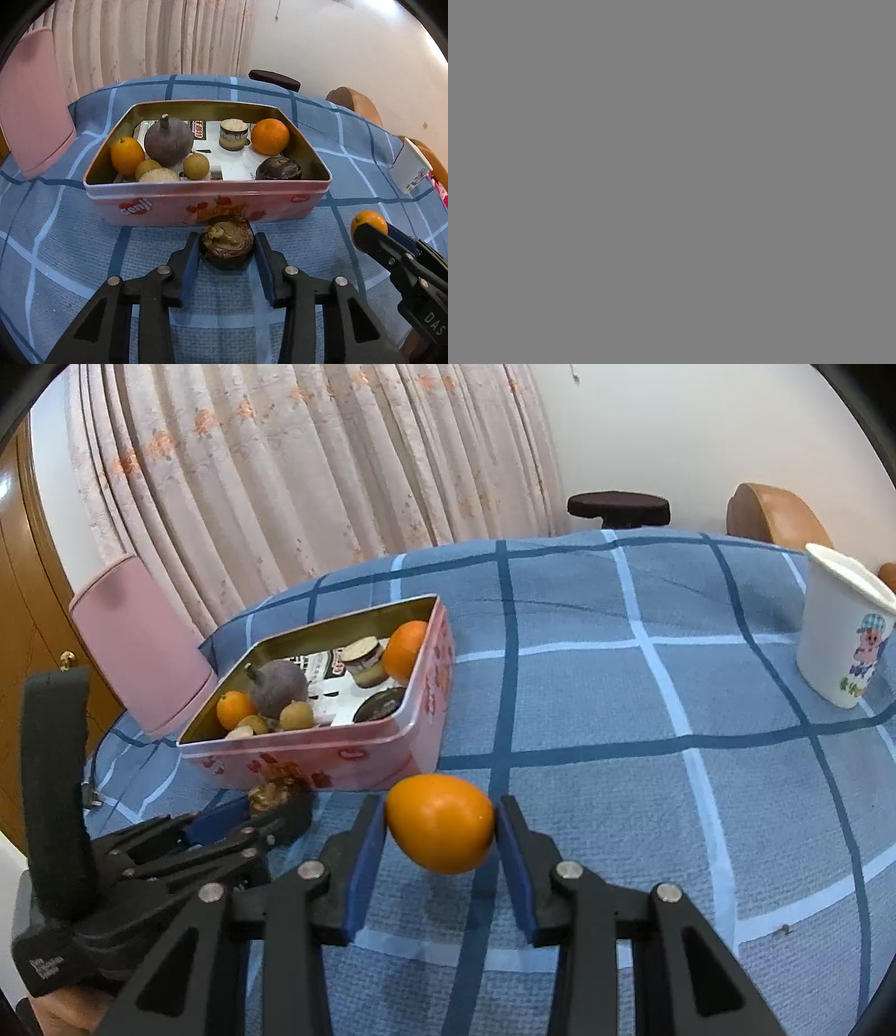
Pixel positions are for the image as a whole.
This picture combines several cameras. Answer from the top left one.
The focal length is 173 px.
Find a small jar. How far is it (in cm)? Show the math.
Location: (234, 134)
Opposite edges: (219, 135), (247, 135)
Apparent span = 247 − 219 = 28 px
True span ≈ 3.2 cm
Depth = focal length × true span ÷ apparent span = 173 × 3.2 ÷ 28 = 19.8 cm
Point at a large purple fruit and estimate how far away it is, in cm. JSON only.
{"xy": [168, 145], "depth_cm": 14.7}
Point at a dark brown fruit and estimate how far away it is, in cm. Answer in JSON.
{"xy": [227, 242], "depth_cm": 10.7}
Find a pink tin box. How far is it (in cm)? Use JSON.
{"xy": [174, 203], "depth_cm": 11.1}
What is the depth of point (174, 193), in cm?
10.5
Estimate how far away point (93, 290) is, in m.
0.08
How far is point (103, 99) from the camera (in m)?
0.21
